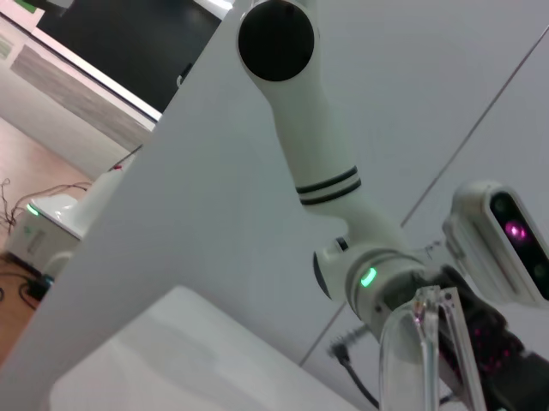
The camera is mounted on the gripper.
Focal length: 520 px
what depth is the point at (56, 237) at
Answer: about 82.6 in
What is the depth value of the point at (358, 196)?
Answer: about 19.5 in
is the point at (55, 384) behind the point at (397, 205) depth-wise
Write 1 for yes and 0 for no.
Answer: 0
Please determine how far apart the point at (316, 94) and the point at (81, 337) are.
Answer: about 23.5 in
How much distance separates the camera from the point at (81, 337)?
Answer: about 32.4 in
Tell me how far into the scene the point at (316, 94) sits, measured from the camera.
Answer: about 17.4 in
